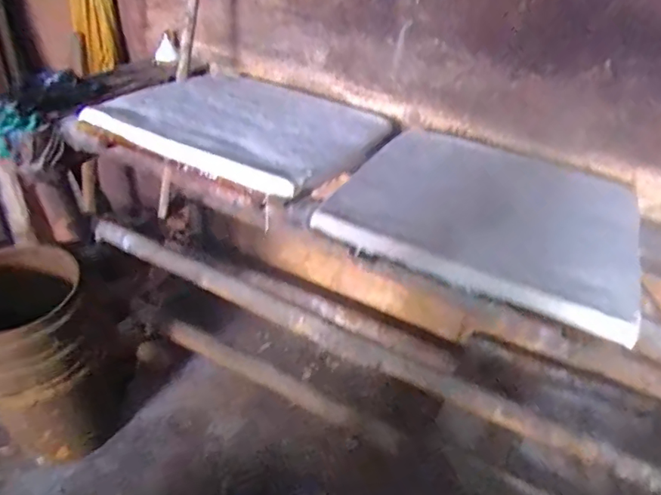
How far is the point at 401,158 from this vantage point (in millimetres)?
1094

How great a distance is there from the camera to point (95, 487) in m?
1.372

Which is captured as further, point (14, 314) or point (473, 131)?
point (473, 131)

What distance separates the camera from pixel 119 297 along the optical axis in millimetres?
1608

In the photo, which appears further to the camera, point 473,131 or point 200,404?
point 200,404

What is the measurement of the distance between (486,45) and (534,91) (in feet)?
0.484

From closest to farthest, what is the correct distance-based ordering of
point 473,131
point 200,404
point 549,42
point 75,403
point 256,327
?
point 549,42 < point 473,131 < point 75,403 < point 200,404 < point 256,327

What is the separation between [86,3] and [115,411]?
111.3 centimetres

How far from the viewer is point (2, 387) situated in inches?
45.73

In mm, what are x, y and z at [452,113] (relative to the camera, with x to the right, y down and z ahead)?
(294, -325, 1229)

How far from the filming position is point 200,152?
3.203ft

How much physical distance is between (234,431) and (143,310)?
498mm

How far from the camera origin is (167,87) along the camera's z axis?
1237 millimetres

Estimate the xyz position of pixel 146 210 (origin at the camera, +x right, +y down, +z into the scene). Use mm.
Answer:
(-607, -121, 1674)

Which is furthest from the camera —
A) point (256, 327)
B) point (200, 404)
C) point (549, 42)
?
point (256, 327)

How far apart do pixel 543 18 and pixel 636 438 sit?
1.138 meters

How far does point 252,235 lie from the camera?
1.973 m

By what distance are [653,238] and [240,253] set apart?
55.35 inches

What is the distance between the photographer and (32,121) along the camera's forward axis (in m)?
1.114

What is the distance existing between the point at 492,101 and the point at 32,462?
1.527 meters

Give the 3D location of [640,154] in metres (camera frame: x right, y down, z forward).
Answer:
(0.671, -0.202, 1.102)

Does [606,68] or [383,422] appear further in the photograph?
[383,422]

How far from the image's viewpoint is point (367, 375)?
1.714 meters
